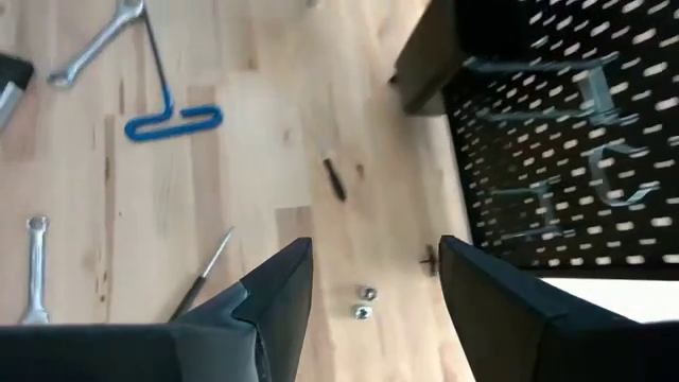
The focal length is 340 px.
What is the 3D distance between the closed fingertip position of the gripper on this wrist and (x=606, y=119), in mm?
260

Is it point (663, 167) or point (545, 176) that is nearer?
point (663, 167)

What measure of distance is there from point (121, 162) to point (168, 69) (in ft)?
0.409

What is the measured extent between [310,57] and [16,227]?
1.223ft

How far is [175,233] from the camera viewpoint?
370 millimetres

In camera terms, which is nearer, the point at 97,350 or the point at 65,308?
the point at 97,350

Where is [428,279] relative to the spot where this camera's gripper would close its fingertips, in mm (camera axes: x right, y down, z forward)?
(94, 92, 327)

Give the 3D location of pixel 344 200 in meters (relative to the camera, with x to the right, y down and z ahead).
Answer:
(-0.002, 0.009, 0.429)

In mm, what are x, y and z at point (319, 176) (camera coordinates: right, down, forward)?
(-33, -20, 429)

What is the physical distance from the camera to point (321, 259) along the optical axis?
0.406 meters

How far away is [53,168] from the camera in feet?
1.157

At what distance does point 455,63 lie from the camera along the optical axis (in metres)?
0.307

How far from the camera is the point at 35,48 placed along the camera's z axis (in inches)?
14.71

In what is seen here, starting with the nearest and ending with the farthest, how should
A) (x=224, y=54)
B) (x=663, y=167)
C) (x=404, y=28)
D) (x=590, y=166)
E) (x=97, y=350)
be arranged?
(x=97, y=350), (x=663, y=167), (x=590, y=166), (x=224, y=54), (x=404, y=28)

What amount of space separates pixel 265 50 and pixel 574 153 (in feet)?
1.219

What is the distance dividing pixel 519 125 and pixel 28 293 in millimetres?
511

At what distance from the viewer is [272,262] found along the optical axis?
0.086 metres

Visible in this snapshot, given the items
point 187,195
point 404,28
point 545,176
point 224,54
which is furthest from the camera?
point 404,28

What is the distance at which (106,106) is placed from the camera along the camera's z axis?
38.0cm

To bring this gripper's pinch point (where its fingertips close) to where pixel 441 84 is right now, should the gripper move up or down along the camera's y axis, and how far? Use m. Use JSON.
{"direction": "up", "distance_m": 0.126}

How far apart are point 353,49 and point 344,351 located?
1.297 feet

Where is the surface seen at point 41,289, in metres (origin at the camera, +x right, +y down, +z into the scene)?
(-0.292, 0.092, 0.327)

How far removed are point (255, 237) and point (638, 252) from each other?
34.9 centimetres

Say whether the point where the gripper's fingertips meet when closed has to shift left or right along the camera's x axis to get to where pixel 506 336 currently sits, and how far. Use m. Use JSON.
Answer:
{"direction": "right", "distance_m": 0.022}

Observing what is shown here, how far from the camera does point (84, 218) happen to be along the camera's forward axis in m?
0.350

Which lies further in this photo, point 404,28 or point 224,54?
point 404,28

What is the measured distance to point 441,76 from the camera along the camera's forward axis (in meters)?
0.331
